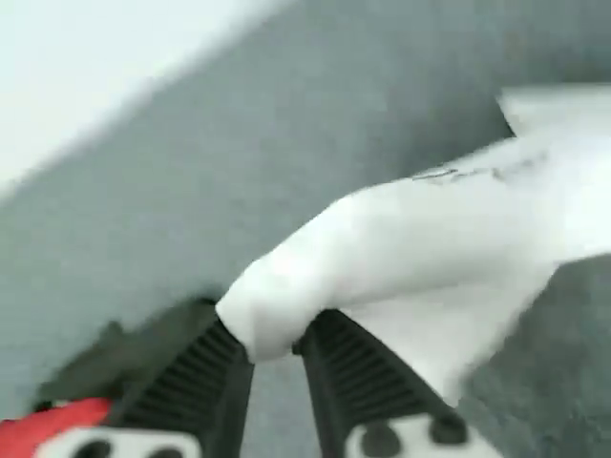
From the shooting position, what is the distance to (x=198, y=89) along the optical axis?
0.400 m

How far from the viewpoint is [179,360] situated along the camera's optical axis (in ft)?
0.318

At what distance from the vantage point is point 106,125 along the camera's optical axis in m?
0.425

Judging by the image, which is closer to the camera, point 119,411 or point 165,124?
point 119,411

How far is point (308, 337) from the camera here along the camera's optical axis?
11.5cm

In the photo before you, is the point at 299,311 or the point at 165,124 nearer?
the point at 299,311

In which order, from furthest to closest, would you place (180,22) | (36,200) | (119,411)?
1. (36,200)
2. (180,22)
3. (119,411)

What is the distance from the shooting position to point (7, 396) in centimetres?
39.8

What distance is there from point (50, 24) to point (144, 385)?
0.354 metres

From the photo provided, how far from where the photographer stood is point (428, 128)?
0.331m

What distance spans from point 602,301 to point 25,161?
520 mm

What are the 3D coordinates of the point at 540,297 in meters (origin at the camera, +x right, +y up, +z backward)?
(0.158, -0.045, -0.288)

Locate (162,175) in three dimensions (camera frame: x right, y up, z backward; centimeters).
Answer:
(-12.9, 5.1, -39.6)

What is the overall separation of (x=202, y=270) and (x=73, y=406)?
14.2 centimetres

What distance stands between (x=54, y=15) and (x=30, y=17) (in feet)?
0.057

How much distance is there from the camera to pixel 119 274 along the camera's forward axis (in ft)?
1.280

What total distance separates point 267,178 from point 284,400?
0.176 meters

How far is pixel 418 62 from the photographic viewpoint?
1.121 feet

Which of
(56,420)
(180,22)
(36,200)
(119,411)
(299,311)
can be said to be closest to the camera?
(119,411)

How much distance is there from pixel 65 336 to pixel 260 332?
0.355m

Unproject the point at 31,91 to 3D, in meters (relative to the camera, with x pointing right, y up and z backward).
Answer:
(-0.240, 0.122, -0.380)

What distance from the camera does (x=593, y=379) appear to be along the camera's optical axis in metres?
0.270
